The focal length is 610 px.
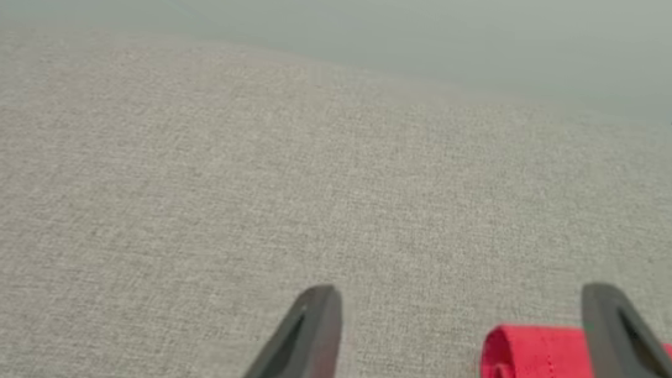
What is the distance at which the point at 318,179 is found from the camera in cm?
28.8

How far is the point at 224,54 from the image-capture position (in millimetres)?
425

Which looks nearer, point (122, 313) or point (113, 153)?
point (122, 313)

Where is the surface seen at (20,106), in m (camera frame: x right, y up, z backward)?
(-0.150, 0.038, -0.338)

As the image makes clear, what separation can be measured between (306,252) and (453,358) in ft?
0.244

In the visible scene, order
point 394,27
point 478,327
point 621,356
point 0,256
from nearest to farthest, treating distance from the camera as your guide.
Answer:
point 621,356 < point 478,327 < point 0,256 < point 394,27

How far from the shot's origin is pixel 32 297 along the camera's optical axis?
22.2 centimetres

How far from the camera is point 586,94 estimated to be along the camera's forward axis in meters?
0.701

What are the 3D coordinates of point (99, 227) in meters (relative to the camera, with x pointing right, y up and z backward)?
(-0.087, -0.016, -0.253)

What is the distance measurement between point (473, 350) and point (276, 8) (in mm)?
595

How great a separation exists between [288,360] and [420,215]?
18.5 centimetres

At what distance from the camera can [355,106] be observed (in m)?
0.370

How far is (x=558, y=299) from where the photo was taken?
22.5 centimetres

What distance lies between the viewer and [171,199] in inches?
10.65

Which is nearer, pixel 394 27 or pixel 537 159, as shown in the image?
pixel 537 159

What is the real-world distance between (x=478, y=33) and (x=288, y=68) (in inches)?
13.72

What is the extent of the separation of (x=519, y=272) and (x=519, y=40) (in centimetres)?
51.0

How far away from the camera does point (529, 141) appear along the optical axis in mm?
344

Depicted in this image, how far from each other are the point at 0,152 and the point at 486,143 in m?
0.229

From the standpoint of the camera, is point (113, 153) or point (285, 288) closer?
point (285, 288)

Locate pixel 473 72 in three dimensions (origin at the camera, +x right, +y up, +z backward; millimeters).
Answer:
(162, 138, -714)

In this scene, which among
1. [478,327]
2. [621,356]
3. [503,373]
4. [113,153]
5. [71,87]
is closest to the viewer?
[621,356]

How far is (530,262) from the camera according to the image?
0.799ft
